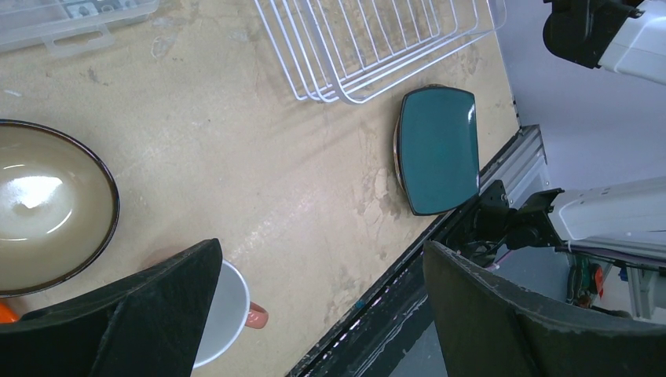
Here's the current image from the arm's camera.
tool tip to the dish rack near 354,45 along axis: 14.0 inches
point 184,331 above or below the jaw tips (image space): below
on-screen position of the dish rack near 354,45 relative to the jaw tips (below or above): above
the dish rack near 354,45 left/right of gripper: right
